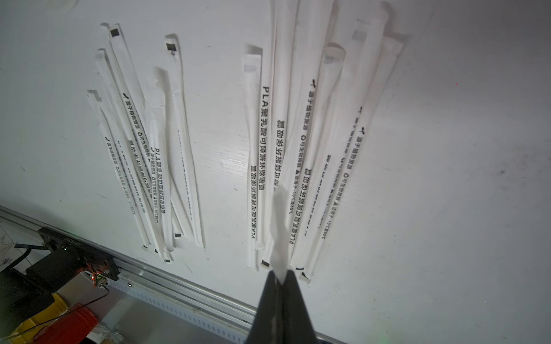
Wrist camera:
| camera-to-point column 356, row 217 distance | 18cm |
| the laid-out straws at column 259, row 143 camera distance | 17cm |
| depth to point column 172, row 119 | 20cm |
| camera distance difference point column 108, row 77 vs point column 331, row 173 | 3cm |
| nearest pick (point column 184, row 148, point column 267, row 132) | point column 267, row 132 |
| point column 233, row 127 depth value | 18cm |
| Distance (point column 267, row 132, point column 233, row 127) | 3cm |
